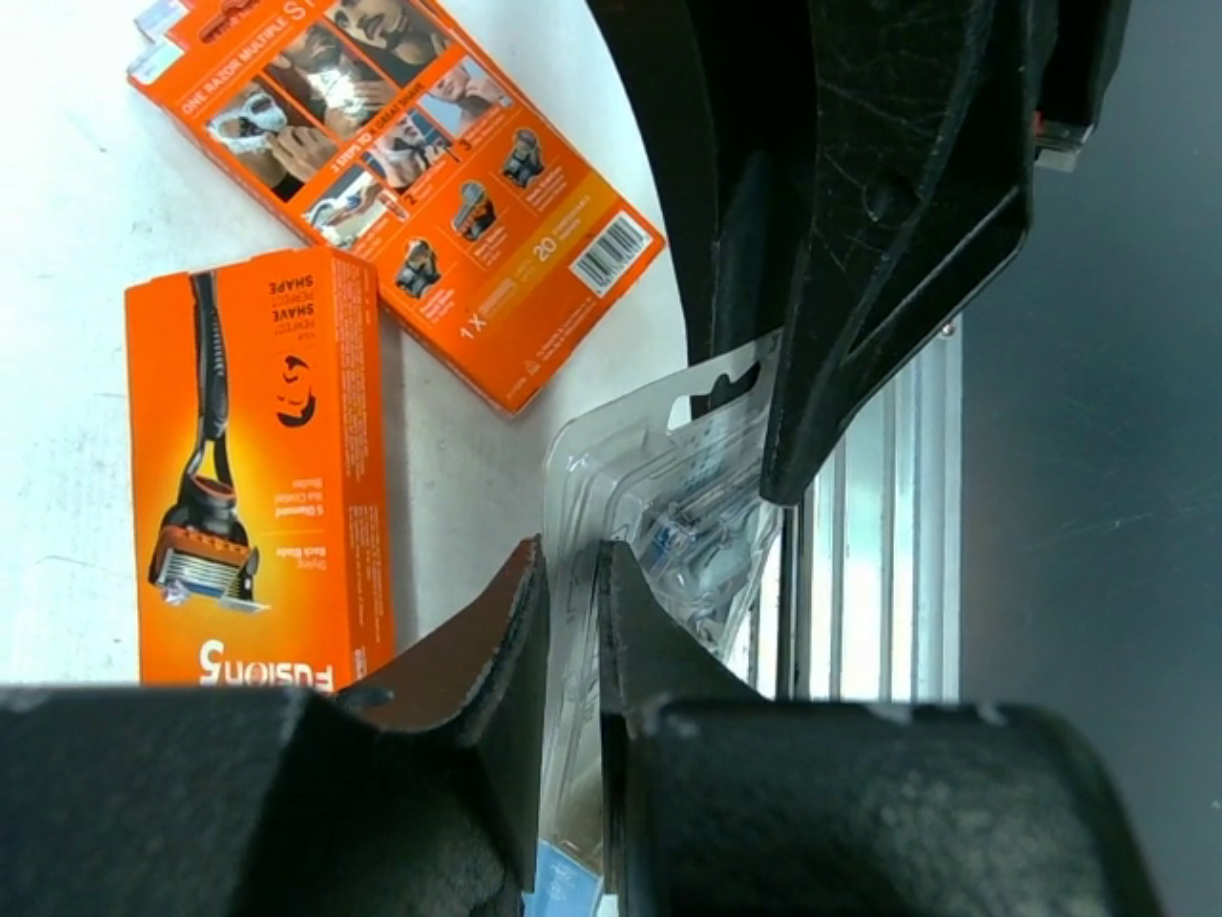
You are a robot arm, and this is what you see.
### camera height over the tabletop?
0.344m

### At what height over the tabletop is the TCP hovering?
0.197m

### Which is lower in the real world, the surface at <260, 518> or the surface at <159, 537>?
The surface at <159, 537>

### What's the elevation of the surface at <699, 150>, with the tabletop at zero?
0.225m

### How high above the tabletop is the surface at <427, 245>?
0.050m

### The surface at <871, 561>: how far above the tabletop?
0.000m

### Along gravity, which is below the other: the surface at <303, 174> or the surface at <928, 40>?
The surface at <303, 174>

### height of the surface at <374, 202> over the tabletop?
0.050m

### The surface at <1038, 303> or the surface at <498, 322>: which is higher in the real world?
The surface at <498, 322>

